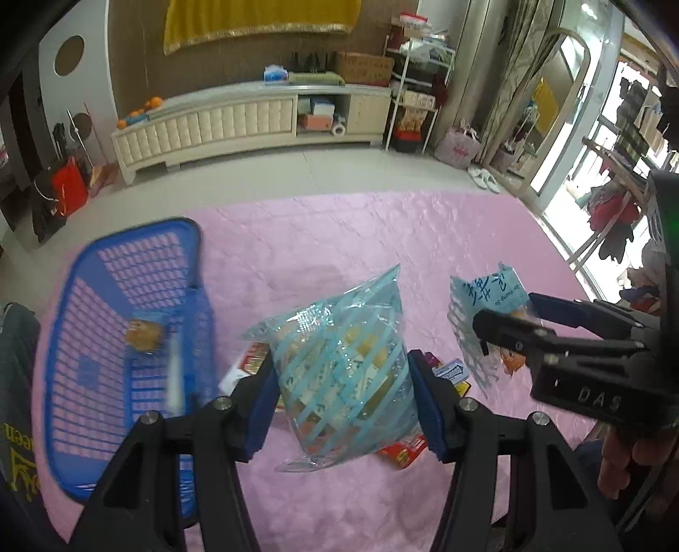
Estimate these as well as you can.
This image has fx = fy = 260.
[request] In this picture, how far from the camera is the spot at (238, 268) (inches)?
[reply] approximately 13.2 in
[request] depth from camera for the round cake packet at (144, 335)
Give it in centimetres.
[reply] approximately 23.2 cm
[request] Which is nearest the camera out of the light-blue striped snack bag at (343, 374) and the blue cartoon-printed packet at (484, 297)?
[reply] the light-blue striped snack bag
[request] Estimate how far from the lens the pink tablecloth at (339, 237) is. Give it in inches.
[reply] approximately 15.4 in
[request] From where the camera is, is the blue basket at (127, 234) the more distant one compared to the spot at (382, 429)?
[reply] yep
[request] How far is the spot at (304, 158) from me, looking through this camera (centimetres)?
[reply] approximately 132.7 cm
